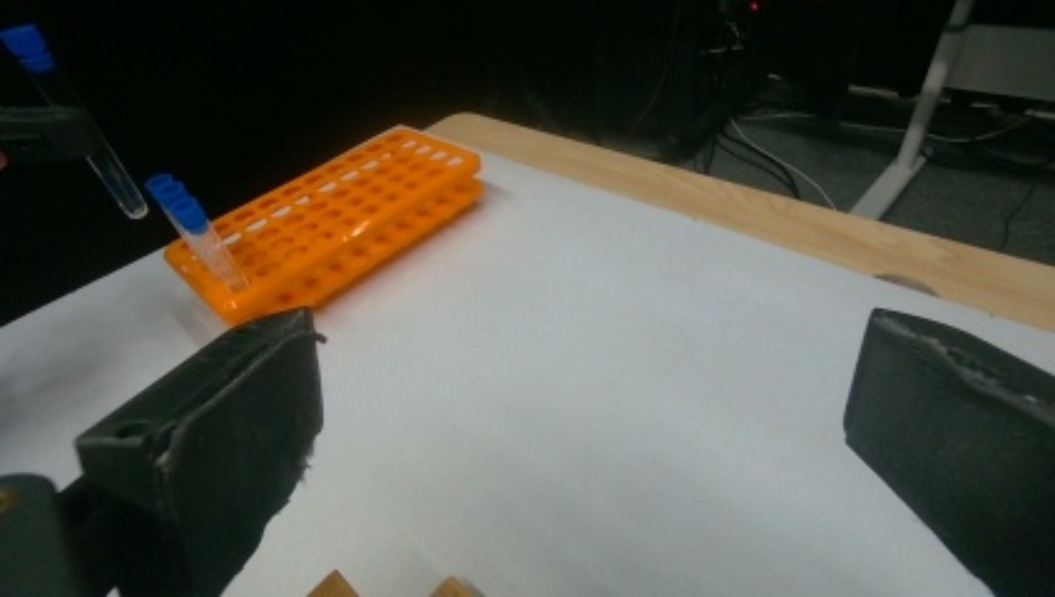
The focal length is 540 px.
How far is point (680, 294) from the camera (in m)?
0.378
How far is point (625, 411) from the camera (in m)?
0.312
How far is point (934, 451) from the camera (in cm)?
7.0
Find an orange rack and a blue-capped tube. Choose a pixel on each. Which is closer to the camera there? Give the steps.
Orange rack: at (312, 235), depth ≈ 41.1 cm
Blue-capped tube: at (31, 53), depth ≈ 28.9 cm
Depths: 28.9 < 41.1
Closer to the camera: blue-capped tube
